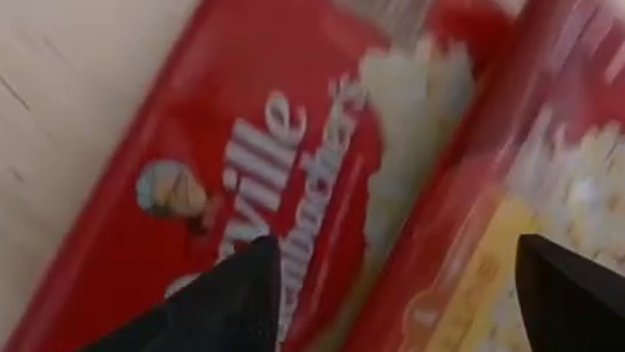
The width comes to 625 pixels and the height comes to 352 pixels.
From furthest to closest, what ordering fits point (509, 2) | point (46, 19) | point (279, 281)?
point (509, 2)
point (46, 19)
point (279, 281)

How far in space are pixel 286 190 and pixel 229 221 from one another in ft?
0.043

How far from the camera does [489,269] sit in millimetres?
123

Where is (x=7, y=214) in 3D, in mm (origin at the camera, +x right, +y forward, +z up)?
(-63, 119, -8)

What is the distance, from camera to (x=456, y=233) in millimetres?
120

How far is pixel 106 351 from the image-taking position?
64mm

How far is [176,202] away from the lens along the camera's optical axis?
0.112 m

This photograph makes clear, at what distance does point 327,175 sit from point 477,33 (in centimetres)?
5.3

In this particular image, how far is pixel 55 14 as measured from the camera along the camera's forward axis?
0.119 m

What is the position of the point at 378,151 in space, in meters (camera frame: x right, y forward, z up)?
(0.015, 0.124, 0.006)

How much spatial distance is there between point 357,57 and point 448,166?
3.2 cm

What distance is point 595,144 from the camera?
13.0cm

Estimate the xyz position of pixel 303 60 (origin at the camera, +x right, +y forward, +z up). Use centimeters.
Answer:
(-0.2, 11.8, 2.5)

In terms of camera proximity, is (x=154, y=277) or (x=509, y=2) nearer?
(x=154, y=277)

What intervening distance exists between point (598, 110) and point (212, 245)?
0.096 meters

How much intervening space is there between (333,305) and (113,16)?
79 mm

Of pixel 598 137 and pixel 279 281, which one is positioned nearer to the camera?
pixel 279 281

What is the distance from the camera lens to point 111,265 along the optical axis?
0.109 meters

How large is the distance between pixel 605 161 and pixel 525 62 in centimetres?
3.4

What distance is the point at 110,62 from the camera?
0.122 metres

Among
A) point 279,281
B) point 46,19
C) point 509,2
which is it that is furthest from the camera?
point 509,2

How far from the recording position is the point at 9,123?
0.387 feet

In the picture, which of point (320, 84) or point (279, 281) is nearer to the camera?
point (279, 281)
